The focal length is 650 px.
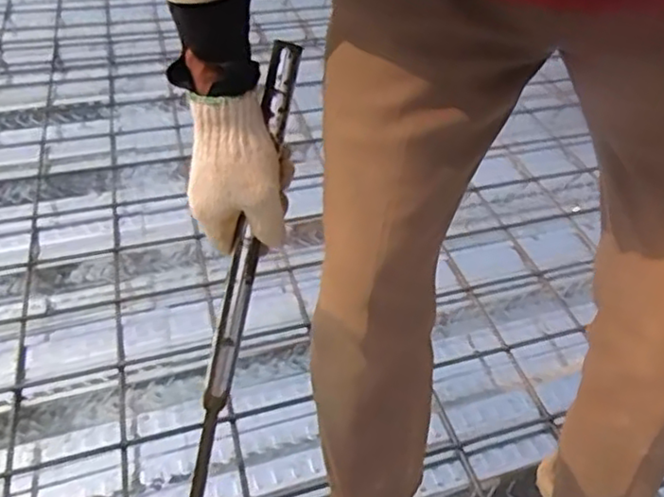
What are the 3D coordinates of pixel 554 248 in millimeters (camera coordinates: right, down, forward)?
(530, -1, 1501)

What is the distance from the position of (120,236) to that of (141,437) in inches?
20.09

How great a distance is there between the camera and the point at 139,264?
139.0 centimetres

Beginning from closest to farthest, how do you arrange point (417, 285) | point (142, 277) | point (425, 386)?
point (417, 285), point (425, 386), point (142, 277)

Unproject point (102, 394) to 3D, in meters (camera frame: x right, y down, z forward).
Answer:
(-0.363, 0.235, 1.108)

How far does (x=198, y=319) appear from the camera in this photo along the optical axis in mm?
1217

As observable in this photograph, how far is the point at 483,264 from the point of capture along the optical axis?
136.7cm

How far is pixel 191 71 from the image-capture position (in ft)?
1.72

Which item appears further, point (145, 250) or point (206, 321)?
point (145, 250)

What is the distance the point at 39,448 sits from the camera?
1.08 m

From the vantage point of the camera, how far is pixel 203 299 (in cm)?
132.9

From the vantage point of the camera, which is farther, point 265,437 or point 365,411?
point 265,437

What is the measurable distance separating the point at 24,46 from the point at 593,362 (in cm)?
217.2

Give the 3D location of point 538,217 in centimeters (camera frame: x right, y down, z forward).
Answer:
(51.6, -7.7, 157.9)

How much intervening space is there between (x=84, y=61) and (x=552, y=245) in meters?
1.59

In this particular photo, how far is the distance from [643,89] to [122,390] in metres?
0.92

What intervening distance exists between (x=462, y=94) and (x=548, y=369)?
84.7cm

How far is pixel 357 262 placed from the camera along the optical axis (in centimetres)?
55.7

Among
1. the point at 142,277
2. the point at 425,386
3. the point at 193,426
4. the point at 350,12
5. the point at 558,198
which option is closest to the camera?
the point at 350,12

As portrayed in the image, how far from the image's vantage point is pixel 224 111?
1.765 ft

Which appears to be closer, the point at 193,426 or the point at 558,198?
the point at 193,426

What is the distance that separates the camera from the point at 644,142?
19.20 inches

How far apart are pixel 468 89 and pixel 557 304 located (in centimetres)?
85.7
